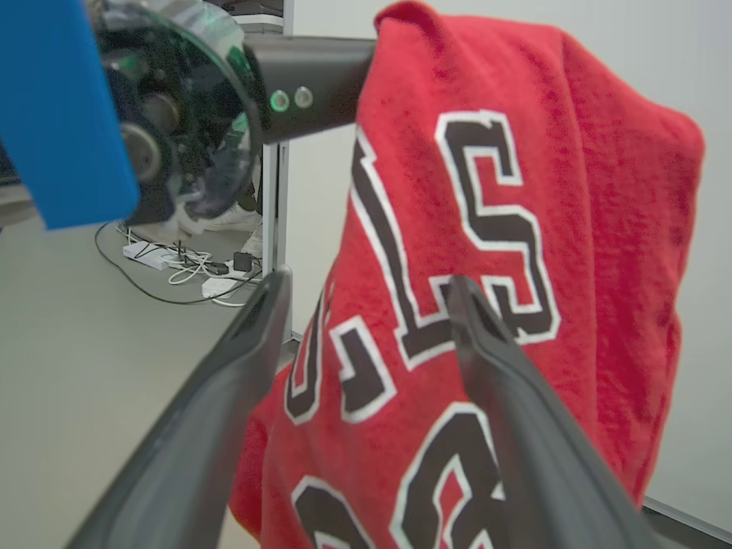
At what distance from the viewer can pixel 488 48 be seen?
0.105 metres

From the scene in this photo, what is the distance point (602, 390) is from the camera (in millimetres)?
136

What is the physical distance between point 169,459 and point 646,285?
0.455ft

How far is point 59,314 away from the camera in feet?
3.632

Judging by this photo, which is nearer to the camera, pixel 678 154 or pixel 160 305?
pixel 678 154

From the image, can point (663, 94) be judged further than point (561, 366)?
Yes

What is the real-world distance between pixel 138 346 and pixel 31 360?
22.5 cm

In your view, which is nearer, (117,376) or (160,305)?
(117,376)

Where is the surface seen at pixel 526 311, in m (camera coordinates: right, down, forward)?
(0.046, 0.011, 0.115)

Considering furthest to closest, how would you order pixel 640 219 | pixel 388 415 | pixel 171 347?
pixel 171 347 → pixel 640 219 → pixel 388 415

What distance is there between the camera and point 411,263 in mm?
103

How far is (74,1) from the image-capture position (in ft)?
0.200

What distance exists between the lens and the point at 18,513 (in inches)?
23.37

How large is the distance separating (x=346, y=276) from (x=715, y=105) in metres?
0.583

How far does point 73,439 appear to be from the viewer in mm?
729

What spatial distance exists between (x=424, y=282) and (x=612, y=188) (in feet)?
0.233

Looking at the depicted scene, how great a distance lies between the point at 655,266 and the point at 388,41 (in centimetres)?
10.7

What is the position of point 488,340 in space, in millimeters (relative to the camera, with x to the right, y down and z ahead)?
(24, 13, 79)

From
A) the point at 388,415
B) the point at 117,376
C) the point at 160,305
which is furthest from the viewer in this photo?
the point at 160,305

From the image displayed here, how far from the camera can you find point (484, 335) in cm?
8.1

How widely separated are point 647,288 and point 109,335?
118.4cm

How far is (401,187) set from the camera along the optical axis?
0.328ft

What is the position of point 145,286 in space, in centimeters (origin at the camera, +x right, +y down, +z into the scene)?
(-70.4, 3.8, 128.7)
